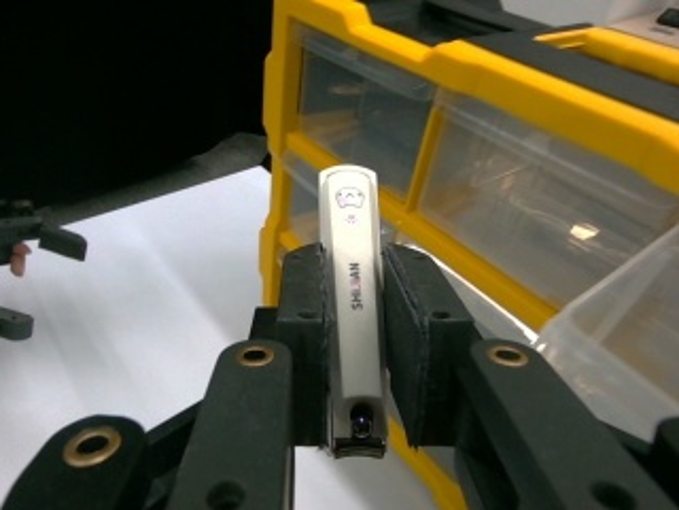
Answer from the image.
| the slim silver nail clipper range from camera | 89 mm |
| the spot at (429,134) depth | 251 mm |
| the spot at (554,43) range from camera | 269 mm |
